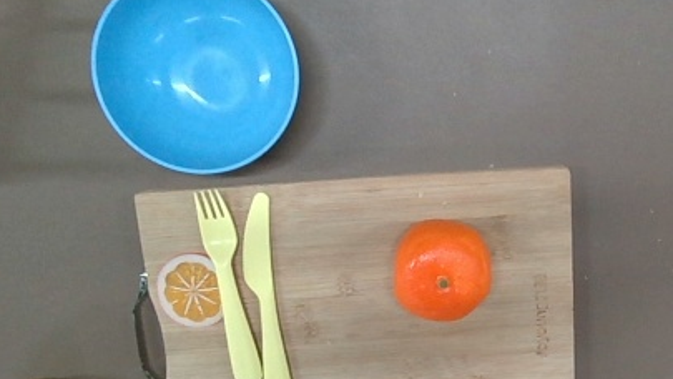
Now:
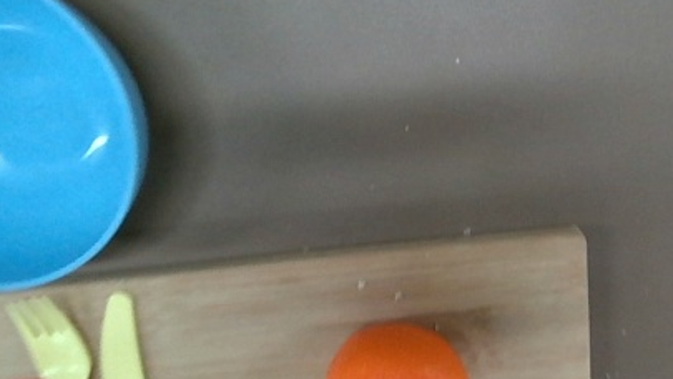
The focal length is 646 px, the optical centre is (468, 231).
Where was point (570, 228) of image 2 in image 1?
[560, 165]
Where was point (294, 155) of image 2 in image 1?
[382, 108]
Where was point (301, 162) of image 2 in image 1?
[386, 113]
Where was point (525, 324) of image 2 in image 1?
[528, 230]
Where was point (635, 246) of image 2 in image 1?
[604, 182]
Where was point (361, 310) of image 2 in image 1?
[419, 213]
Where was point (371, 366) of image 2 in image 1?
[428, 237]
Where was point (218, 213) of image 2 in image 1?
[329, 145]
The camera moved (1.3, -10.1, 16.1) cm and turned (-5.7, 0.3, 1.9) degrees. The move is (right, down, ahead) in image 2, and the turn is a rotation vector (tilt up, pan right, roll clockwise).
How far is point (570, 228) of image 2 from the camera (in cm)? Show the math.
Same point in image 1: (560, 165)
Lens distortion: small
Corrected for the turn = (560, 165) rotated by (5.7, -0.3, -1.9) degrees = (555, 96)
Shift in y = 96 - 228 = -132 px
Pixels from centre = 96 - 231 = -135 px
Depth = (focal length * move down - pixels from centre * move ahead) / shift = (646 * (-10.1) - (-135) * 16.1) / (-132) = (-6524.6 - (-2173.5)) / (-132) = -4351.1 / (-132) = 33.0 cm
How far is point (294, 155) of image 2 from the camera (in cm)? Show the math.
Same point in image 1: (382, 108)
Lens distortion: small
Corrected for the turn = (382, 108) rotated by (5.7, -0.3, -1.9) degrees = (371, 43)
Shift in y = 43 - 155 = -112 px
Pixels from centre = 43 - 231 = -188 px
Depth = (focal length * move down - pixels from centre * move ahead) / shift = (646 * (-10.1) - (-188) * 16.1) / (-112) = (-6524.6 - (-3026.8)) / (-112) = -3497.8 / (-112) = 31.2 cm
